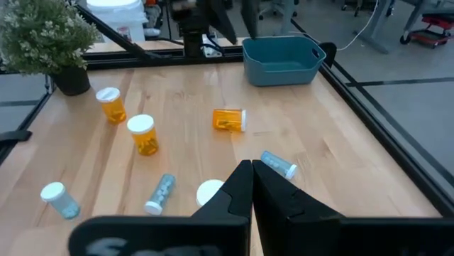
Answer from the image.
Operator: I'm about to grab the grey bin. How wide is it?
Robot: Just about 8.2 inches.
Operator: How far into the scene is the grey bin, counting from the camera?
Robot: Close to 26.9 inches.
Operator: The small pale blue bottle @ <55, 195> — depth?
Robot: About 11.8 inches.
